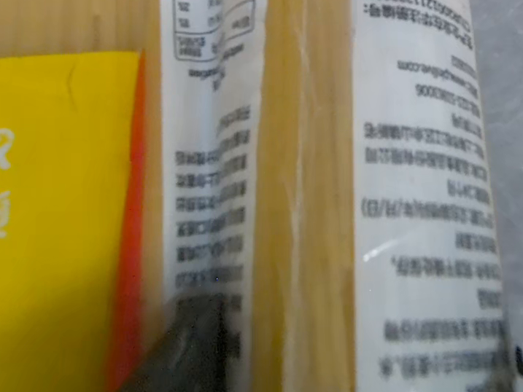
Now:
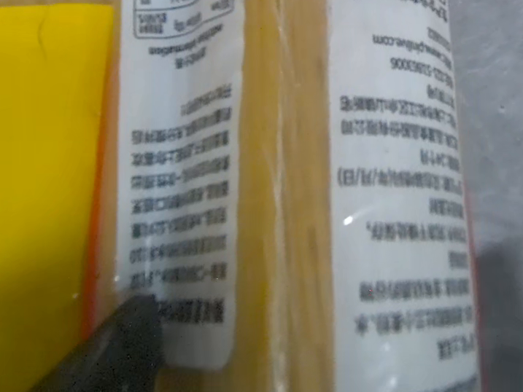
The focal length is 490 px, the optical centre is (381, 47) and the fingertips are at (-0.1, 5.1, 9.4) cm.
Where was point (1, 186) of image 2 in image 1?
[29, 244]
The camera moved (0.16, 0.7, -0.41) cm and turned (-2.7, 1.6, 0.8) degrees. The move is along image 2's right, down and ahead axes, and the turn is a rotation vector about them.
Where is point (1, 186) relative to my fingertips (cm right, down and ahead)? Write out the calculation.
Match in image 1: (29, 244)
Lens distortion: small, but non-square pixels can throw off triangulation
Depth by eye ≈ 10.2 cm
Right of the camera ≈ -7.9 cm
Down from the camera ≈ 2.7 cm
From the fingertips = (right, down, depth) − fingertips = (-7.9, 2.7, 10.2) − (-0.1, 5.1, 9.4) = (-7.8, -2.4, 0.8) cm
Between the fingers? no
